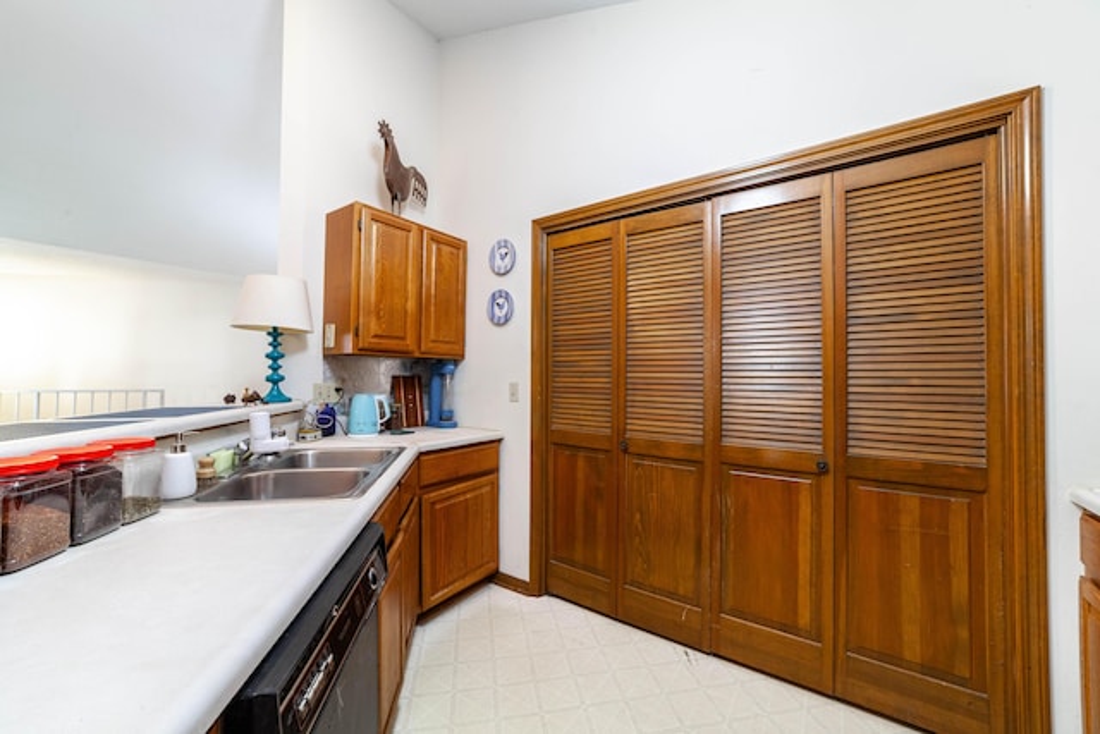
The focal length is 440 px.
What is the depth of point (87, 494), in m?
0.869
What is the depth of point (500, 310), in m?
2.494
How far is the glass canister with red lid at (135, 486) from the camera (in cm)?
105.9
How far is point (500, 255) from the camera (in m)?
2.496
